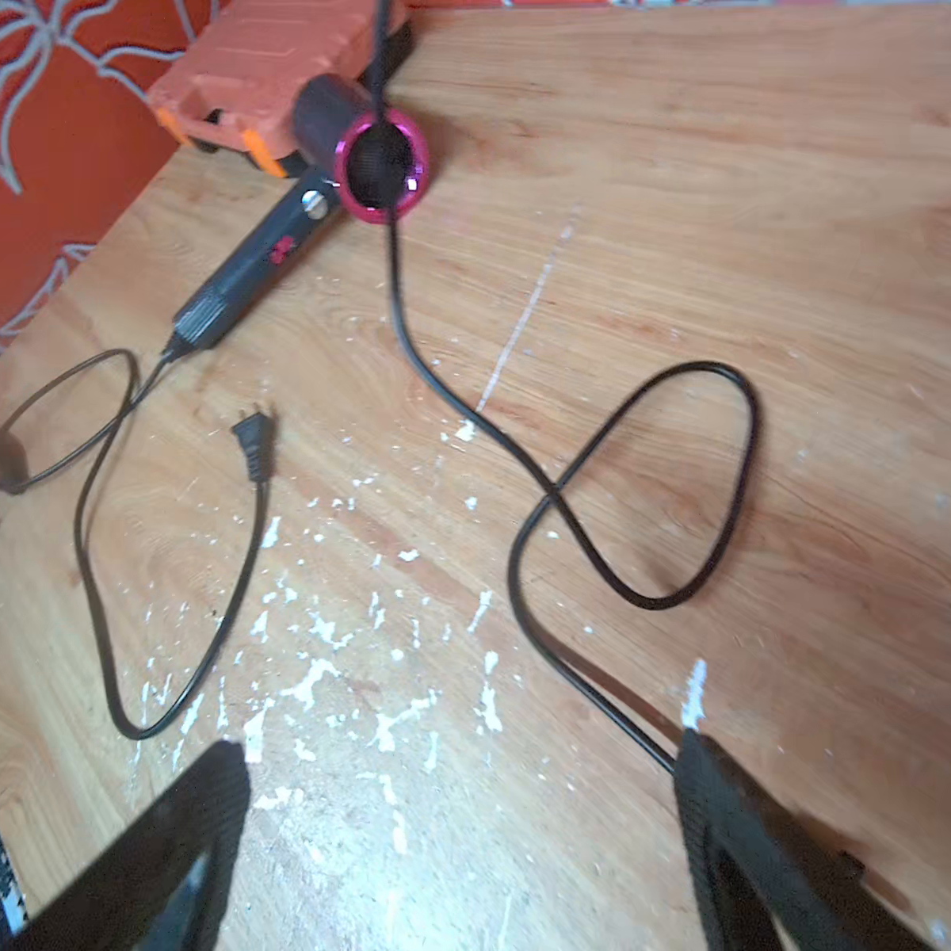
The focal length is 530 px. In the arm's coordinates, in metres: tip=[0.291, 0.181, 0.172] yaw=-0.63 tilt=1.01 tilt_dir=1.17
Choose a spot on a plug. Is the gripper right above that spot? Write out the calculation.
Plug: at (254, 430)
Spot straight below the gripper: (592, 777)
Offset right in the image: about -0.208 m
Offset up in the image: about 0.194 m
Image right, in the arm's axes = (cos(yaw), sin(yaw)) = (cos(-0.63), sin(-0.63)) = (0.808, -0.589)
Image up, in the arm's axes = (-sin(yaw), cos(yaw)) = (0.589, 0.808)
Move = offset right * image right + offset up * image up = -0.208 * (0.808, -0.589) + 0.194 * (0.589, 0.808) = (-0.054, 0.279) m
Goal = tip + move = (0.291, 0.181) + (-0.054, 0.279) = (0.237, 0.460) m
Length of the move = sqrt((-0.054)^2 + 0.279^2) = 0.284 m
Lined up (within 0.02 m)? 0.284 >= 0.02, so no
